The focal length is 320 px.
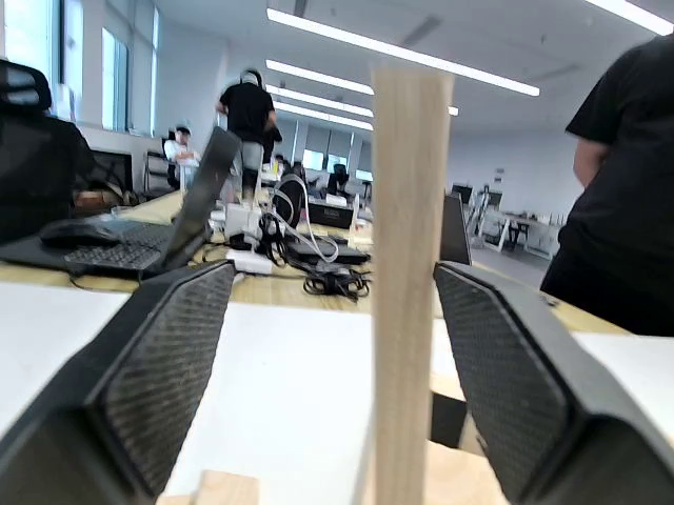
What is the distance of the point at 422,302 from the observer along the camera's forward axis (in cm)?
10.7

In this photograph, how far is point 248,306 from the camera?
0.45 metres

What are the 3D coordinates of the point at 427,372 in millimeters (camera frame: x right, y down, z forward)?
(32, 39, 112)

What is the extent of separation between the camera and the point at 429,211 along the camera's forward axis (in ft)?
0.33

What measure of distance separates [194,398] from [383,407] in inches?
2.74

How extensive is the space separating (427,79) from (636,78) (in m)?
0.99

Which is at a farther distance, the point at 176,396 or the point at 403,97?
the point at 403,97

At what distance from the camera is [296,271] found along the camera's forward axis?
0.65 metres

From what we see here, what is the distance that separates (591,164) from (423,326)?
1.02 metres

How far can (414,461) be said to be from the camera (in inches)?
4.78

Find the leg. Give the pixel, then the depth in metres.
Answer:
[410, 295], 0.106 metres

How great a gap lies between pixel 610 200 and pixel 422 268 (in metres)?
0.94

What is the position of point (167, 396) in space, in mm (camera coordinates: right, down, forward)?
(-34, 27, 64)

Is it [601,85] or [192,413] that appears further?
[601,85]

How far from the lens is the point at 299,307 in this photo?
502mm

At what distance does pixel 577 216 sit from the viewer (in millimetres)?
862

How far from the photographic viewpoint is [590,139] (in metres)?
0.83

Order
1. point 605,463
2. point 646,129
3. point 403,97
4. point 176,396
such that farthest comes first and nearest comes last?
point 646,129 > point 403,97 > point 176,396 > point 605,463
